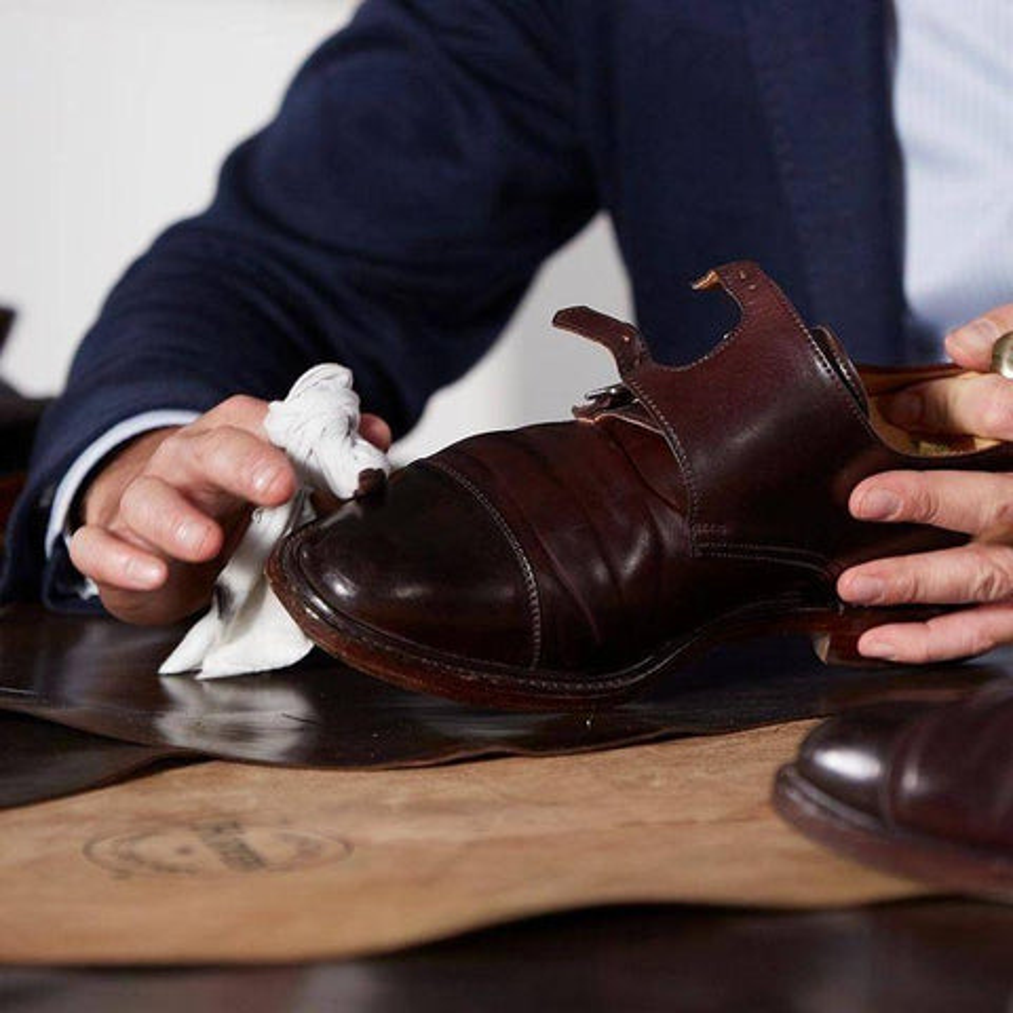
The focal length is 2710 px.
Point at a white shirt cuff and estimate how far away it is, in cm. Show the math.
Position in the image: (96, 459)
Endpoints: (47, 526), (171, 408)
Size in the image = √((171 − 47)² + (526 − 408)²) = 171 px
True size ≈ 8.0 cm
Depth = focal length × true size ÷ size in the image = 2710 × 8.0 ÷ 171 = 126.8 cm
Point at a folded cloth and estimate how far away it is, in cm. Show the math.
Position in the image: (243, 579)
Endpoints: (218, 676), (349, 372)
Size in the image = √((349 − 218)² + (676 − 372)²) = 331 px
True size ≈ 13.0 cm
Depth = focal length × true size ÷ size in the image = 2710 × 13.0 ÷ 331 = 106.4 cm
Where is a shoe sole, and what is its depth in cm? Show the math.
Position in the image: (558, 684)
Endpoints: (292, 615), (931, 615)
Size in the image = 931 − 292 = 639 px
True size ≈ 22.6 cm
Depth = focal length × true size ÷ size in the image = 2710 × 22.6 ÷ 639 = 95.8 cm
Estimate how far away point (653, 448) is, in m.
0.998
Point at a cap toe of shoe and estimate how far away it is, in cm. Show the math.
Position in the image: (421, 570)
Endpoints: (309, 528), (534, 617)
Size in the image = √((534 − 309)² + (617 − 528)²) = 242 px
True size ≈ 8.5 cm
Depth = focal length × true size ÷ size in the image = 2710 × 8.5 ÷ 242 = 95.2 cm
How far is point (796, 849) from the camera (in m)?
0.799
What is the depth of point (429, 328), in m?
1.632
